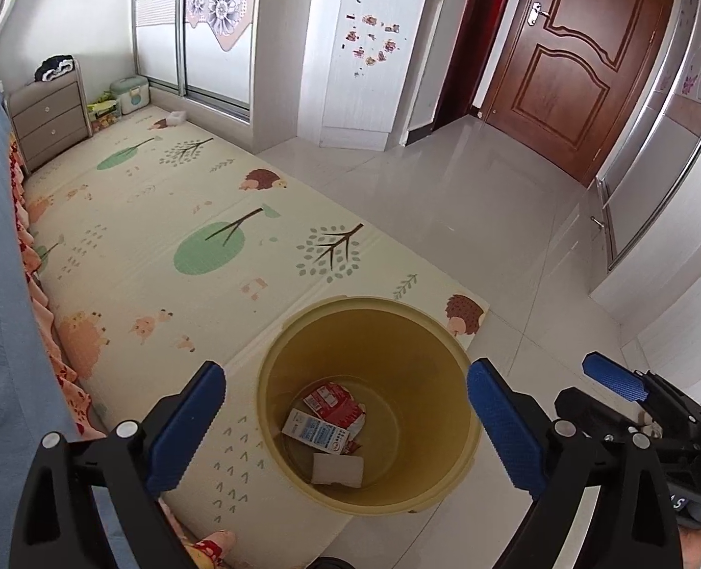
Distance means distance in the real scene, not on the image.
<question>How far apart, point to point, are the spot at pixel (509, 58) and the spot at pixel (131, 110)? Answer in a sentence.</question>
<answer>Between the spot at pixel (509, 58) and the spot at pixel (131, 110), the distance is 2.29m.</answer>
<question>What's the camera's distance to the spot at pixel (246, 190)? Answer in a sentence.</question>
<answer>The spot at pixel (246, 190) appears at a camera distance of 0.94m.</answer>
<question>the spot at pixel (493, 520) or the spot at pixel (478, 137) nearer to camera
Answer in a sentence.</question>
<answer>Checking the spot at pixel (493, 520) against the spot at pixel (478, 137), the one with less depth is the spot at pixel (493, 520).</answer>
